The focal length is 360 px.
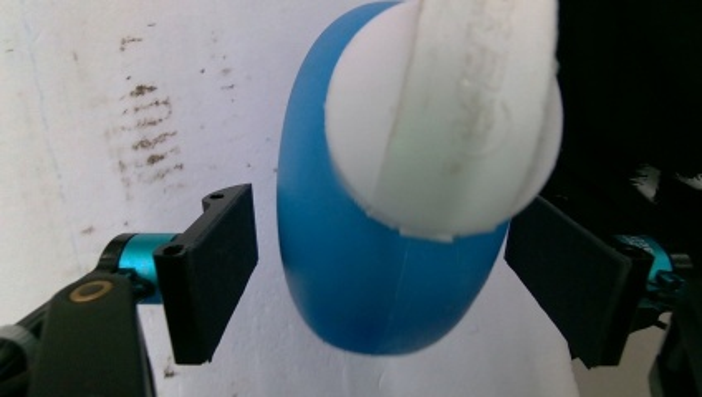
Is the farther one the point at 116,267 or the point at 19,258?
the point at 19,258

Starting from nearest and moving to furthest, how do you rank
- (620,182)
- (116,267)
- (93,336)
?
(93,336), (116,267), (620,182)

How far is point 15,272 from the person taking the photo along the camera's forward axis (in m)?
0.22

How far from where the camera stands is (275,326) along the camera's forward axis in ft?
0.75

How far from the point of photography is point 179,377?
0.731 feet

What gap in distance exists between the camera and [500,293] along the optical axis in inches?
9.46

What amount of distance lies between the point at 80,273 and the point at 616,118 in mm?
403

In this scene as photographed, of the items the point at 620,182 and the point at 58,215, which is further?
the point at 620,182

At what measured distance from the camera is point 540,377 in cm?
24.0

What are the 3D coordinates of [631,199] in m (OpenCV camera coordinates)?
(0.252, 0.001, 0.320)

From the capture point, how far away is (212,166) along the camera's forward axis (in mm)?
231

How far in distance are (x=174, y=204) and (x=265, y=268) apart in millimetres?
71

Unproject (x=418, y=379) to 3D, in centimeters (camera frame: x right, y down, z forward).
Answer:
(4.4, 11.8, 23.3)

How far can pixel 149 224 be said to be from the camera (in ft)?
0.74

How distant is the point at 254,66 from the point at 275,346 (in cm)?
18.2

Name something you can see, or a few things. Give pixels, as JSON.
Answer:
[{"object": "bottle", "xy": [365, 290]}]

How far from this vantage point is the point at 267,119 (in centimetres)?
23.5

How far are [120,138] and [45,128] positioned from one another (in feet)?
0.15
